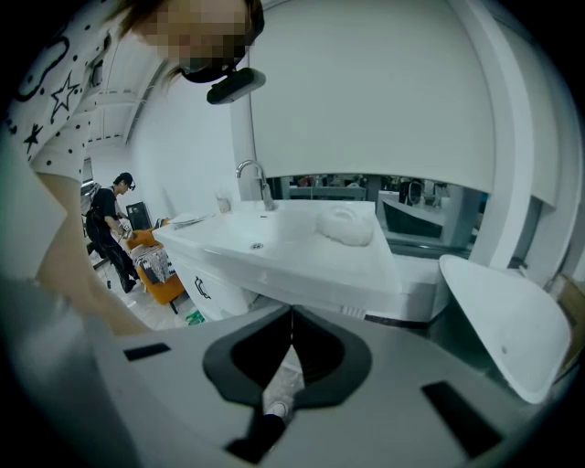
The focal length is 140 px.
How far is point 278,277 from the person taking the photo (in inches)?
9.70

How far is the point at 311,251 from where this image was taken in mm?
322

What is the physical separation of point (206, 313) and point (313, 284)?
3.156ft

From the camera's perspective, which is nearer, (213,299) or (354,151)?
(213,299)

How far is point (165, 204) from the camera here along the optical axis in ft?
4.87

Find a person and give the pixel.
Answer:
(114, 224)

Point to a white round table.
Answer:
[503, 320]

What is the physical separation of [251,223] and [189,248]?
1.169 feet

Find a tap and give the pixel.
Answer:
[267, 196]

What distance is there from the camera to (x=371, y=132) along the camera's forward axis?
556 millimetres

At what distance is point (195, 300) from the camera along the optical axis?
0.77 m

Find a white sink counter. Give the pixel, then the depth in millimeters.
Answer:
[302, 256], 306 millimeters

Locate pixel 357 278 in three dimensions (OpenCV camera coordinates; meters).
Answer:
(0.105, 0.070, 0.203)

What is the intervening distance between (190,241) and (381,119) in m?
0.99

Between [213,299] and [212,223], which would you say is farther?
[212,223]

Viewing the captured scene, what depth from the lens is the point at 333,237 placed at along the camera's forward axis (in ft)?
1.20

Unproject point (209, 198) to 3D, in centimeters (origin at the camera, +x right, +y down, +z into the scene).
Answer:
(-66.8, -29.1, 99.4)

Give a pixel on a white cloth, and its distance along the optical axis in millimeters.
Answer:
(347, 224), 339 millimeters

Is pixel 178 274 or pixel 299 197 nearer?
pixel 178 274

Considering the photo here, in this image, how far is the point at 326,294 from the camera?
0.707ft

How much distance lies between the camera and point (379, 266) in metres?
0.22

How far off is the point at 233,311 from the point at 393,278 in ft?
1.93
